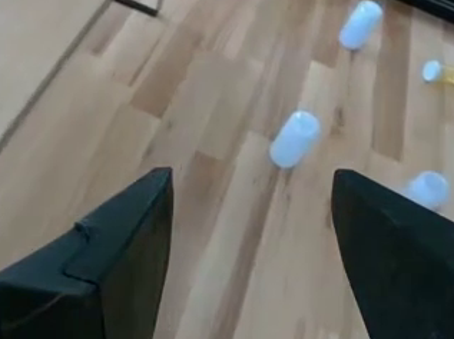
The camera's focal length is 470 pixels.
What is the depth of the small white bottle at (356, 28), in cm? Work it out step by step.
Physical size ~ 6.9 cm
Edge pixels: (345, 47), (374, 3)
Size in pixels = sqrt((374 - 345)**2 + (47 - 3)**2) = 53 px
Distance from the camera = focal length * physical size / size in pixels = 470 * 6.9 / 53 = 61.2 cm
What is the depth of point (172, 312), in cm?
37.7
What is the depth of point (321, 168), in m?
0.495
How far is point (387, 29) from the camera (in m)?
0.668
